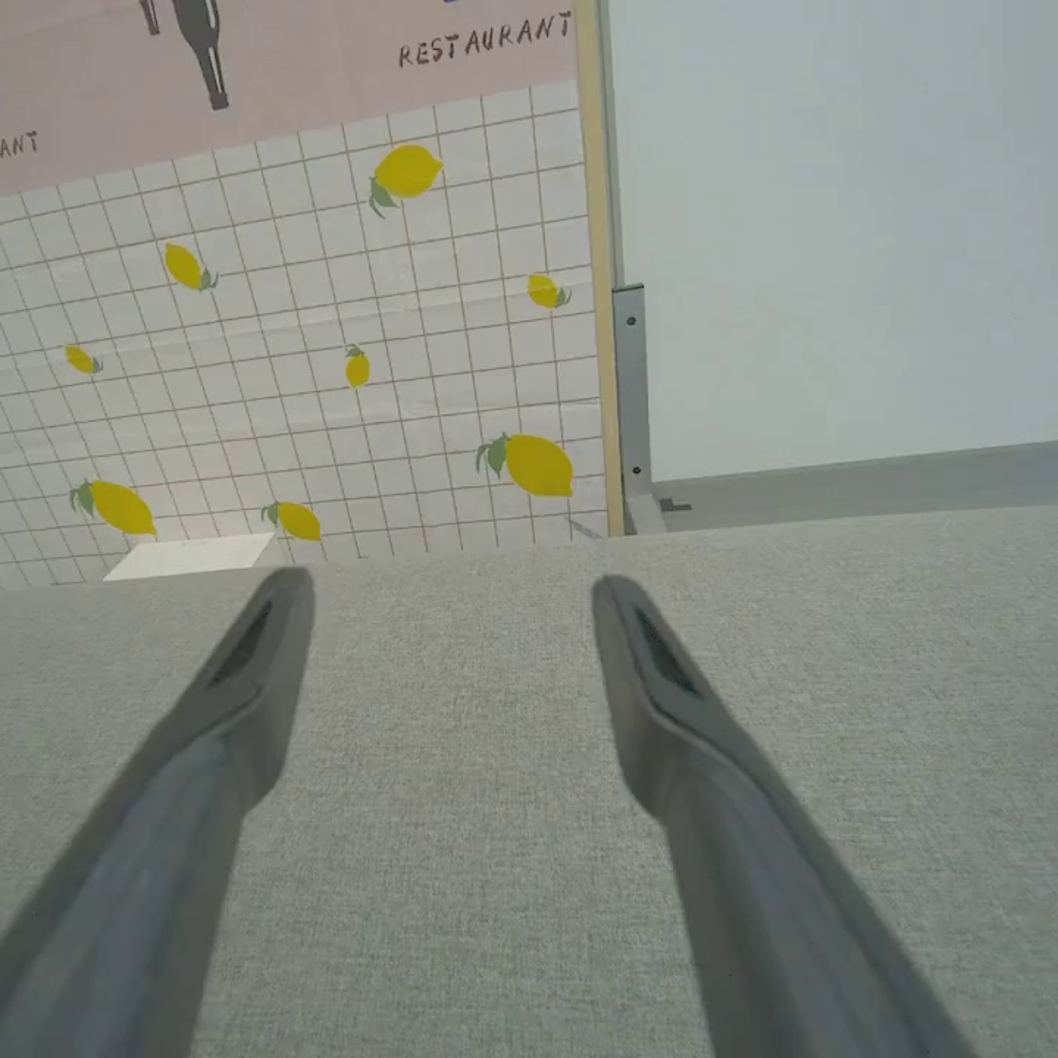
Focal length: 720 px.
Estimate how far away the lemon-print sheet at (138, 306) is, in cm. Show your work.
Real span ≈ 47.9 cm
Edge pixels: (119, 171), (172, 538)
Span in the image = √((172 − 119)² + (538 − 171)²) = 371 px
Depth = focal length × real span / span in the image = 720 × 47.9 / 371 = 93.0 cm
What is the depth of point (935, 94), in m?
0.824
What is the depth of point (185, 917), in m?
0.067
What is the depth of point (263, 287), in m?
0.856
